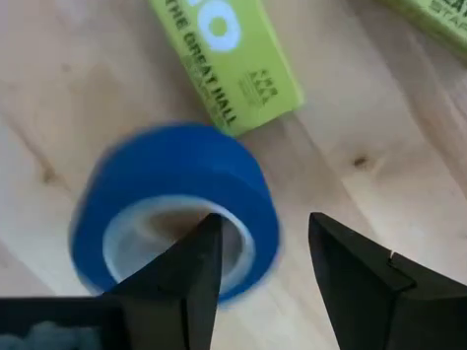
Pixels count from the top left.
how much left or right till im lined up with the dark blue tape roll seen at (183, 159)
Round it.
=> 0.03 meters left.
